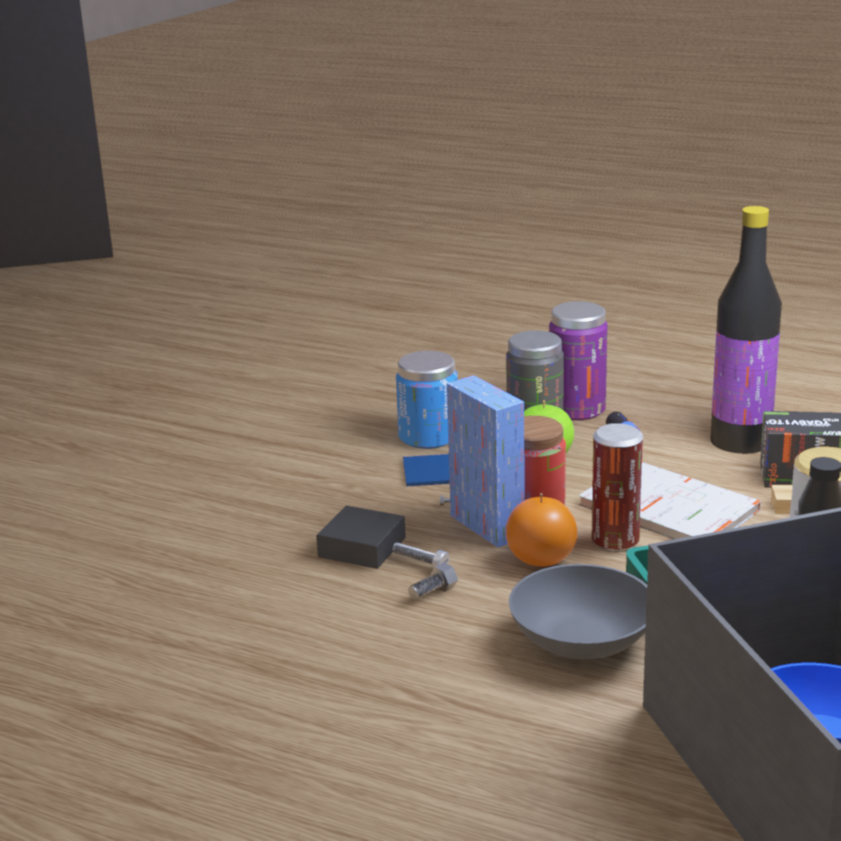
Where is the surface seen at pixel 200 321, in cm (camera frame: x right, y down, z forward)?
(-34.9, -15.7, 225.6)

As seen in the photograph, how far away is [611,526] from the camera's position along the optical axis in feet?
5.04

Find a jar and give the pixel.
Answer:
(424, 398)

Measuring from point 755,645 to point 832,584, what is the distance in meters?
0.09

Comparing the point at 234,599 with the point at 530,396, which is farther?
the point at 530,396

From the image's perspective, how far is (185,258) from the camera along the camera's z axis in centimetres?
255.3

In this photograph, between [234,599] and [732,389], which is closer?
[234,599]

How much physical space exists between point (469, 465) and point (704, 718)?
0.48 meters

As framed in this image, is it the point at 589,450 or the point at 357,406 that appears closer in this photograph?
the point at 589,450

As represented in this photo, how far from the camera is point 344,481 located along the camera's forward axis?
5.682 ft

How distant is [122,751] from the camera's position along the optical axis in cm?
126.7

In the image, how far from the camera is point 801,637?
1.32m

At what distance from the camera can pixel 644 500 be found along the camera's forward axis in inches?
64.27

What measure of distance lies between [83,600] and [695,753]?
66.9 cm

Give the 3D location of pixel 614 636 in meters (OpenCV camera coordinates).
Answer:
(0.191, 0.212, 1.398)

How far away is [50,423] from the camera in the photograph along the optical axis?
6.296ft

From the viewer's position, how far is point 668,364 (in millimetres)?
2029

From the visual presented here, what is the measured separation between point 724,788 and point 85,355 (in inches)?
51.28
